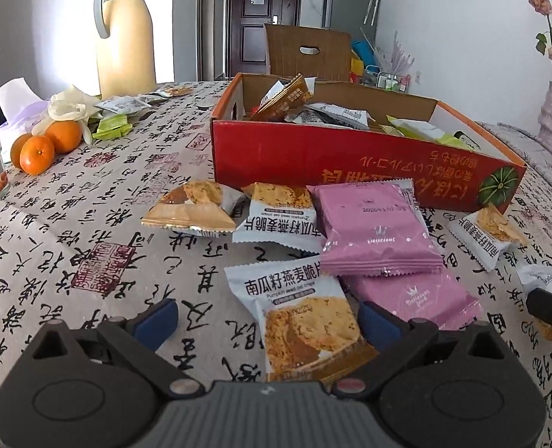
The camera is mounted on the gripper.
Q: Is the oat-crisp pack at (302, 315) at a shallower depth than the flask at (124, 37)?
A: yes
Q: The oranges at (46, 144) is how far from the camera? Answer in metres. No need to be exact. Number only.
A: 0.27
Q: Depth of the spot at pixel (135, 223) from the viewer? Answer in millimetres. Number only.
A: 211
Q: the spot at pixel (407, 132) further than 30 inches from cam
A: no
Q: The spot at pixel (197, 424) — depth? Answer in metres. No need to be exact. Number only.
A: 0.04
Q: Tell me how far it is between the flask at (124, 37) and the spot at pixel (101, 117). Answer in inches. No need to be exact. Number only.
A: 10
